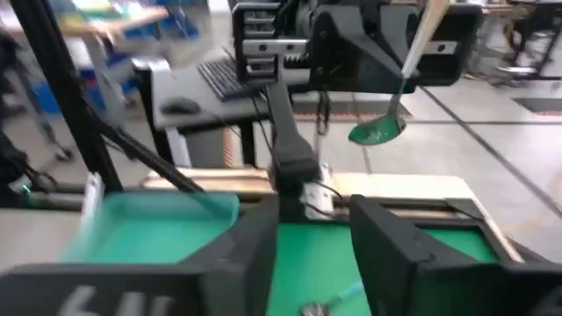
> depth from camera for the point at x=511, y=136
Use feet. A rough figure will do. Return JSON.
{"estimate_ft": 9}
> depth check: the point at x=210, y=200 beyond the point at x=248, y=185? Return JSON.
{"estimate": false}
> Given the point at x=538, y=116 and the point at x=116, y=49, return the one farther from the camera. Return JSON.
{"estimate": "point at x=538, y=116"}
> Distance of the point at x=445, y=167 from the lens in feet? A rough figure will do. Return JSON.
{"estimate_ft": 7}
